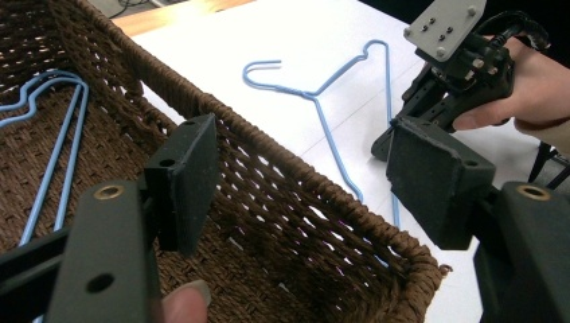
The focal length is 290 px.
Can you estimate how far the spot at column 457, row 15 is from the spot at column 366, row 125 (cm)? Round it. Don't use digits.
fifteen centimetres

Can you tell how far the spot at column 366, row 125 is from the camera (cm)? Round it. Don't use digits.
thirty-five centimetres

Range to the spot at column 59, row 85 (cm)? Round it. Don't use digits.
thirty-one centimetres

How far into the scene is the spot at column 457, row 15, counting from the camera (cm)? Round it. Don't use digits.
twenty-two centimetres

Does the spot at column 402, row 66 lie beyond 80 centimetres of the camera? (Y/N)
N

